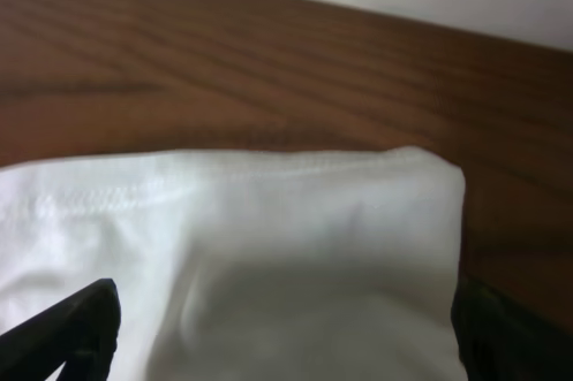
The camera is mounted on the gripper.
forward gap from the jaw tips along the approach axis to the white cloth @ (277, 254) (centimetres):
3.5
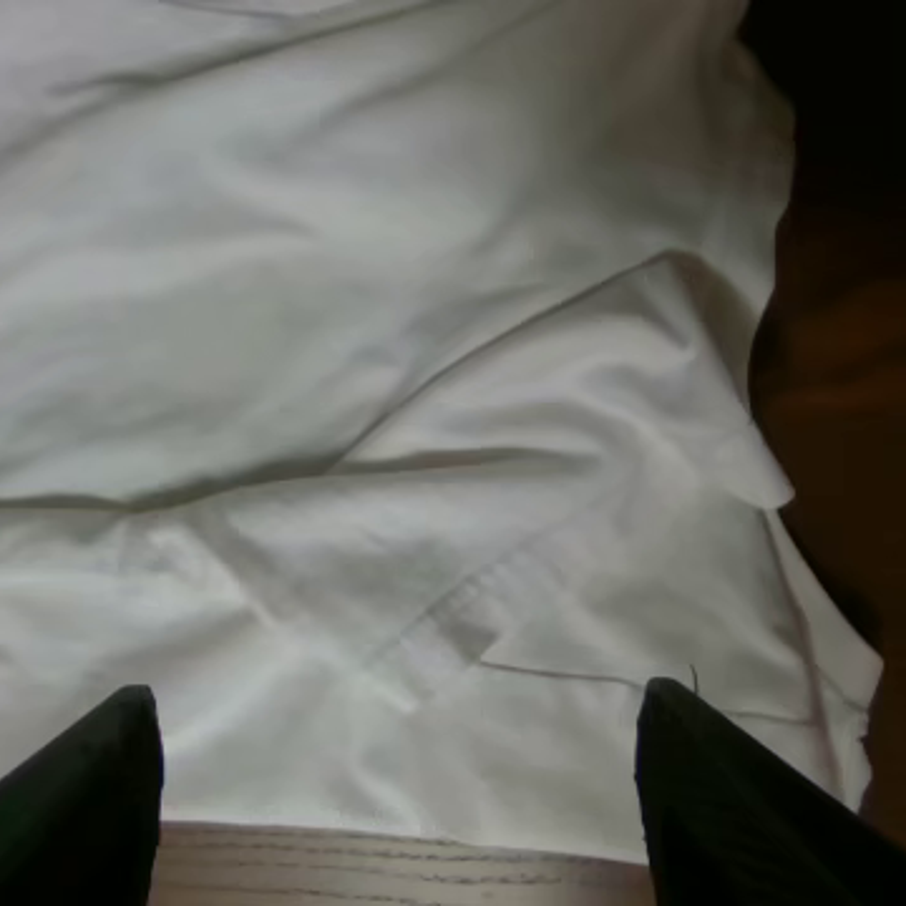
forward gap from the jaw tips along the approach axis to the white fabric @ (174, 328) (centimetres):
18.0
